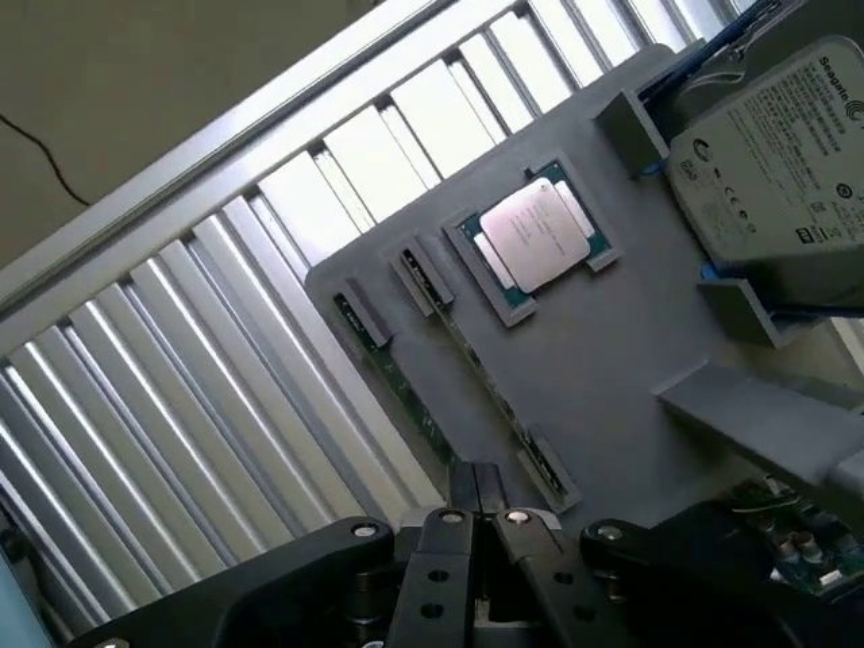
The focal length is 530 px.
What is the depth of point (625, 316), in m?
0.26
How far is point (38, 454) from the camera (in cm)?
28.1
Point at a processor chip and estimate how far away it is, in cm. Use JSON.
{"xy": [532, 230], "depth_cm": 24.2}
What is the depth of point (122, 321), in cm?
27.4
